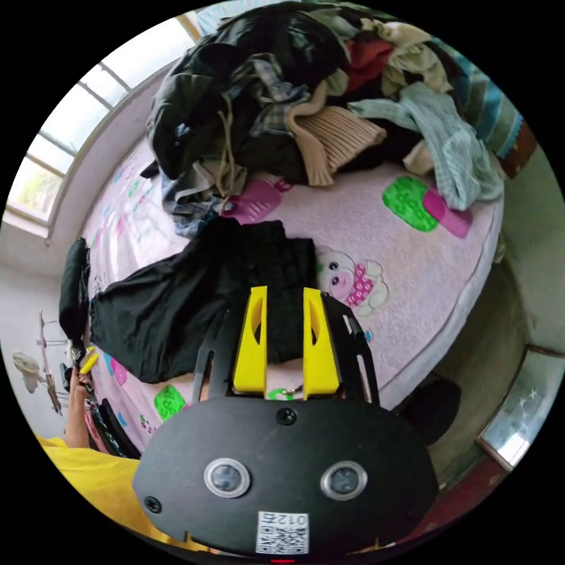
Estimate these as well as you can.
Does pixel 148,343 or pixel 361,204 sit farther from the camera?
A. pixel 361,204
B. pixel 148,343
Answer:
B. pixel 148,343
distance camera pixel 193,273
A. 0.176 m
B. 0.270 m
Answer:
B. 0.270 m
Need to know the nearer one: pixel 256,163 or pixel 394,332.
A. pixel 394,332
B. pixel 256,163
Answer:
A. pixel 394,332
Where along the depth axis is pixel 286,284, counting from the camera?
A. 0.066 m
B. 0.035 m
C. 0.230 m
D. 0.123 m
Answer:
C. 0.230 m
What is the distance between the camera and pixel 389,222?
A. 0.727 m
B. 0.403 m
C. 0.223 m
D. 0.124 m
Answer:
C. 0.223 m
Length of the straight line joining pixel 361,204 and pixel 193,273?
A. 0.965 m
B. 0.551 m
C. 0.180 m
D. 0.314 m
Answer:
D. 0.314 m
